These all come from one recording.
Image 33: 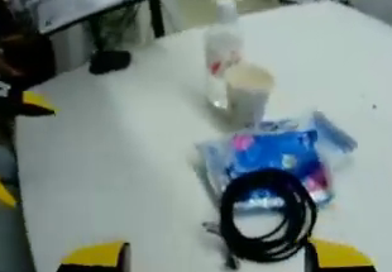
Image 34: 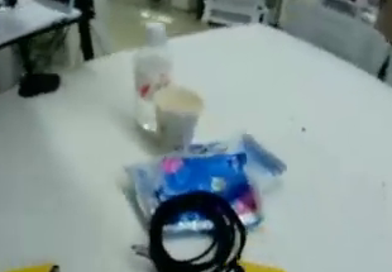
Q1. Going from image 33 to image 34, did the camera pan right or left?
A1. Right.

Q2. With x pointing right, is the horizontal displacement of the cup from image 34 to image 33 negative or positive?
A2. Positive.

